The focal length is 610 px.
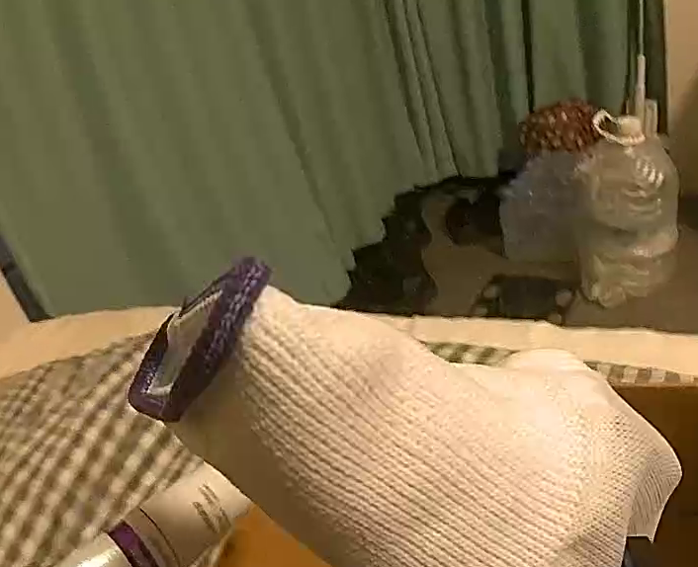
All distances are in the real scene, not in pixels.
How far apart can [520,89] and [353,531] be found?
1.768m

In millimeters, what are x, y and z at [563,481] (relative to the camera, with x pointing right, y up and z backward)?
(32, -30, -85)

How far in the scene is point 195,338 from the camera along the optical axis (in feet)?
0.249

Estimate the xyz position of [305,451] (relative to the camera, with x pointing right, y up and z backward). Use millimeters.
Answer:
(-6, -22, -78)

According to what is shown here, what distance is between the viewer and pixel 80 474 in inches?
13.64

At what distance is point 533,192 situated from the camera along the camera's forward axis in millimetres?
1493

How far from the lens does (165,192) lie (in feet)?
3.599

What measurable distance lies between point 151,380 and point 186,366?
11mm

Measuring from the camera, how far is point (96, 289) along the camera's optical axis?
0.958 metres

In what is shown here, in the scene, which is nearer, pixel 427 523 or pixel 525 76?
pixel 427 523

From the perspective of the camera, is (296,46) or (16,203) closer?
(16,203)

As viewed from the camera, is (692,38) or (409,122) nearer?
(692,38)

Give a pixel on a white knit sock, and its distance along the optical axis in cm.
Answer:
(446, 479), 8.1 cm

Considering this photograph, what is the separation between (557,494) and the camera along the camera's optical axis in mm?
84

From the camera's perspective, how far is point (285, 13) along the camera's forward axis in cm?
138.5

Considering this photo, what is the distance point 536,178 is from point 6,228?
1221 millimetres

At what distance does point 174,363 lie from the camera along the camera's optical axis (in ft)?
0.260

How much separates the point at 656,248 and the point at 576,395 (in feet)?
4.437
